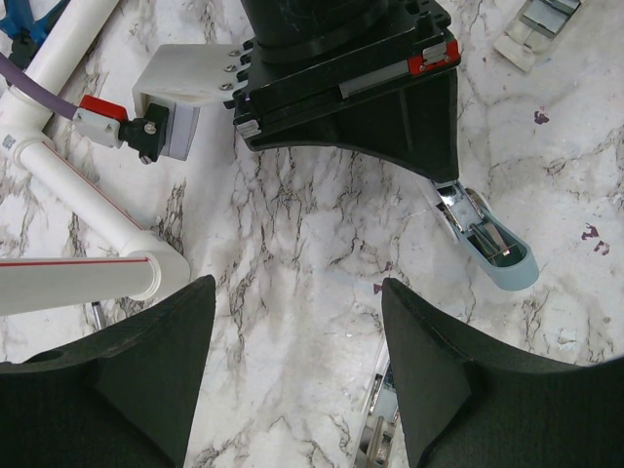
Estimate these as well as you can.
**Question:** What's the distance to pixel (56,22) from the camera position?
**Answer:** ~12.2 in

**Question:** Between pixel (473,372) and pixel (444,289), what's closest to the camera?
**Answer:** Pixel (473,372)

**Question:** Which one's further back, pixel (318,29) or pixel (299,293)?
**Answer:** Pixel (299,293)

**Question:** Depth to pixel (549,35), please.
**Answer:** ~9.4 in

